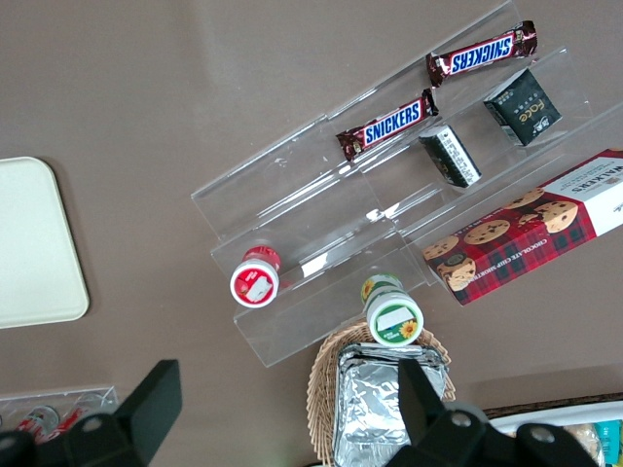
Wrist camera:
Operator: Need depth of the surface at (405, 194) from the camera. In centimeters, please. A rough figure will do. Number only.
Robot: 58
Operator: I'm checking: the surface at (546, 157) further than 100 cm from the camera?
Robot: no
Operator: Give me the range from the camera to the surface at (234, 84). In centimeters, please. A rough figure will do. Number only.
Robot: 54
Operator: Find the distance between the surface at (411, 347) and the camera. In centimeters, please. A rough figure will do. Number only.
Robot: 57
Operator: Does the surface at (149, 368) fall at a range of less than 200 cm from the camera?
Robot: yes
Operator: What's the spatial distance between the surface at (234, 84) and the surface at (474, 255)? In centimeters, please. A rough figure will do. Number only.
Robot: 39
